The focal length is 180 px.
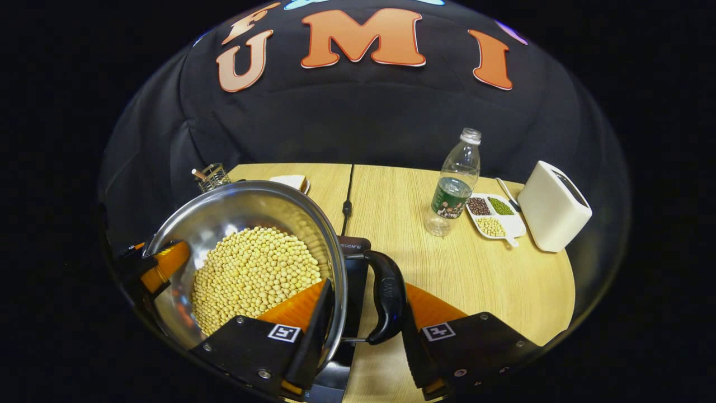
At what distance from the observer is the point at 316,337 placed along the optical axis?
66mm

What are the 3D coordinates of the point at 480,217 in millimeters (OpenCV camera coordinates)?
(275, 30, 337)

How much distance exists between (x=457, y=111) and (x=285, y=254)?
23.82 inches

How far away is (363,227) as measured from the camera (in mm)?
354

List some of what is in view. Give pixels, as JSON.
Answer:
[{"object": "dark induction cooktop", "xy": [352, 263]}]

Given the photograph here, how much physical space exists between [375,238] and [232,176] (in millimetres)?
573

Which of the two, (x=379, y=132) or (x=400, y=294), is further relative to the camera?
(x=379, y=132)

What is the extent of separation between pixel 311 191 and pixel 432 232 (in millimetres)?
304

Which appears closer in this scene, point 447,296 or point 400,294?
point 400,294

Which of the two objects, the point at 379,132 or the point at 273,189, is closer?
the point at 273,189

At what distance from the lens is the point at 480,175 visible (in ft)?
1.857

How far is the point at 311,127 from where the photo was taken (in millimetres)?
514

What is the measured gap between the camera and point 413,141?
526 millimetres

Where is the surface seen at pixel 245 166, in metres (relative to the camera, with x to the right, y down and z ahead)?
(-0.447, -0.176, 0.595)

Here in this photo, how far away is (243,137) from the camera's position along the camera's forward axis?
1.719 ft

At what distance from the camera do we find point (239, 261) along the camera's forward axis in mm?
174

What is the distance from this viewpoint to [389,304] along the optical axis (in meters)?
0.092

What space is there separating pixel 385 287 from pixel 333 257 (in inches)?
1.65
